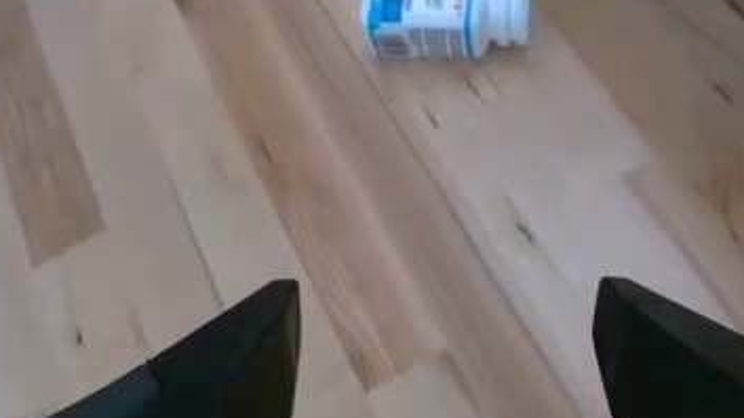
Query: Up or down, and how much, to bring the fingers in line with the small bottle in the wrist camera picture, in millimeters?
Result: 27 mm up
